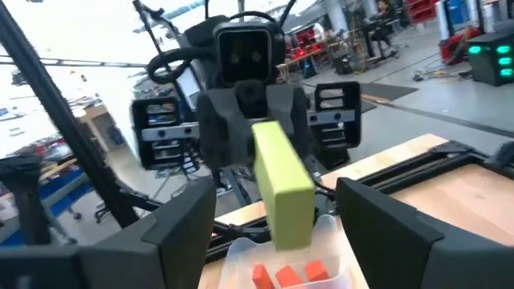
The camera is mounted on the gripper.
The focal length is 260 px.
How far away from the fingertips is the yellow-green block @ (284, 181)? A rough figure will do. 2 centimetres
